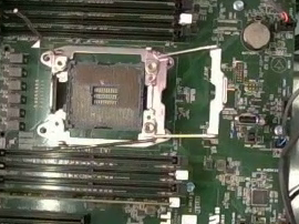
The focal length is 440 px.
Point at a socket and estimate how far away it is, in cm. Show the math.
Position in the image: (107, 91)
Endpoints: (52, 93), (162, 99)
Size in the image = sqrt((162 - 52)**2 + (99 - 93)**2) = 110 px
True size ~ 8.6 cm
Distance from the camera = focal length * true size / size in the image = 440 * 8.6 / 110 = 34.4 cm
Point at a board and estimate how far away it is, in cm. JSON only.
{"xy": [240, 181], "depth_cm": 33.7}
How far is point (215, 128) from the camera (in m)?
0.289
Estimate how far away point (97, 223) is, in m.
0.339
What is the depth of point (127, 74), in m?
0.336
